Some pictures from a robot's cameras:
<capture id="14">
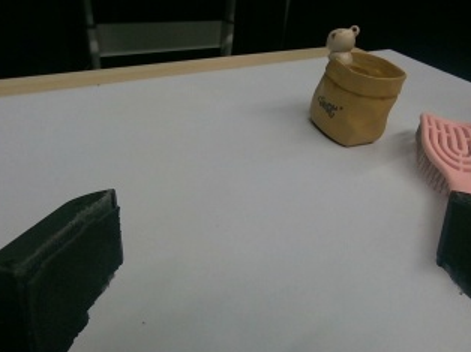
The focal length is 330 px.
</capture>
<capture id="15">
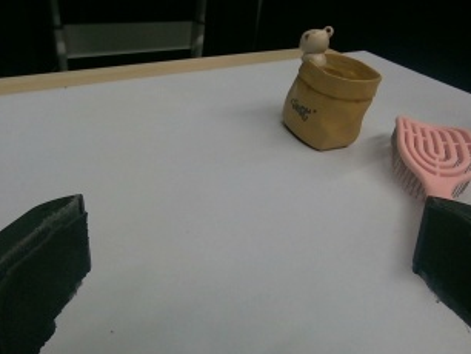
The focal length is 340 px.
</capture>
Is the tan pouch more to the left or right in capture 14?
right

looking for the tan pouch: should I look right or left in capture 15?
right

